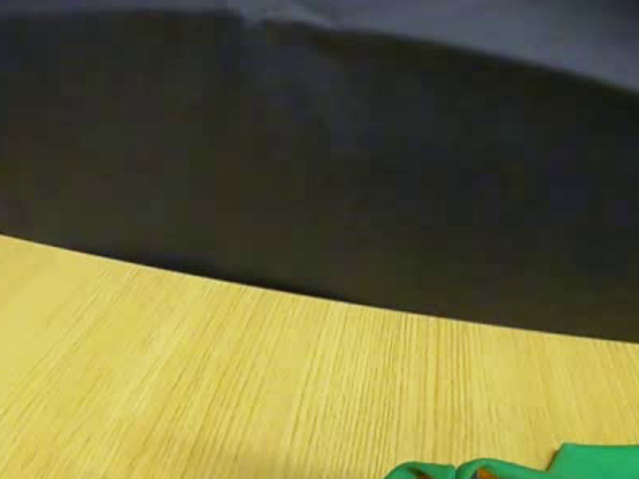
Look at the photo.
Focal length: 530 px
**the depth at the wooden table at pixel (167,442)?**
20.1 centimeters or so.

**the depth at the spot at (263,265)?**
30.3 centimeters or so.

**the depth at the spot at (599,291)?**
26.5 centimeters or so.

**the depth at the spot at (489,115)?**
22.9 centimeters or so.

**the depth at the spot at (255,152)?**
26.7 centimeters or so.

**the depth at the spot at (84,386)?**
22.4 centimeters or so.

